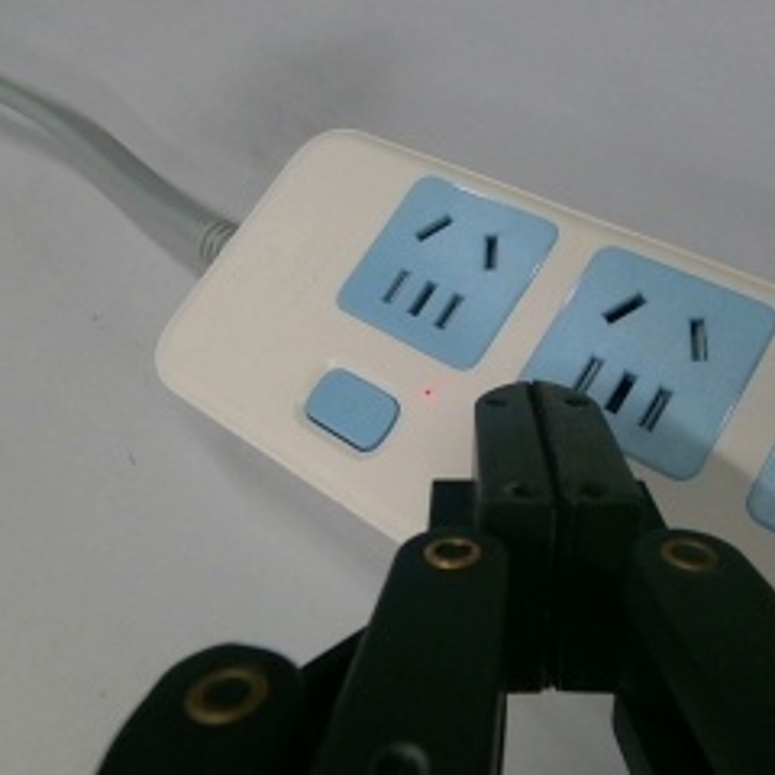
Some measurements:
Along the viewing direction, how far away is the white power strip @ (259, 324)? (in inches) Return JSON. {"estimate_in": 5.5}
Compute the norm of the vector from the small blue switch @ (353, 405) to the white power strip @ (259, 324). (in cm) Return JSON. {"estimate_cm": 2.8}
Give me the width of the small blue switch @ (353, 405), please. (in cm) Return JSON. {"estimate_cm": 1.2}
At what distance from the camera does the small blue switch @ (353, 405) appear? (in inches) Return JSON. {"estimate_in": 5.1}
